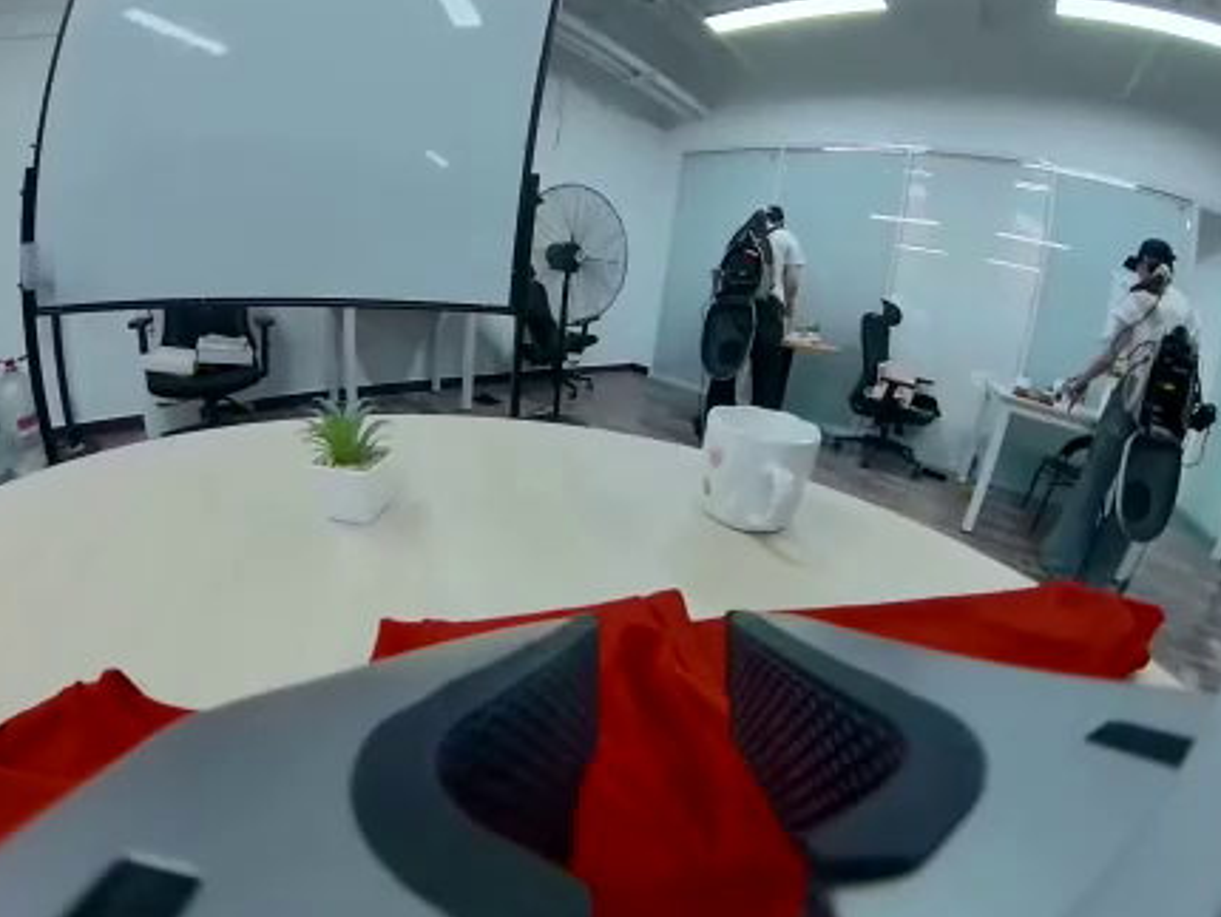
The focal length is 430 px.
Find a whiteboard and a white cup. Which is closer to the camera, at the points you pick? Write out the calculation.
Whiteboard: pixel (359, 140), depth ≈ 68.9 cm
White cup: pixel (756, 452), depth ≈ 31.7 cm
Comparison: 31.7 < 68.9
Answer: white cup
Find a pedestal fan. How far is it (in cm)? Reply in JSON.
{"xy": [580, 242], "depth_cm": 231.4}
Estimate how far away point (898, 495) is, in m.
2.321
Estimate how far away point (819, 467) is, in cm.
261.5
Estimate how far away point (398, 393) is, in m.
2.780
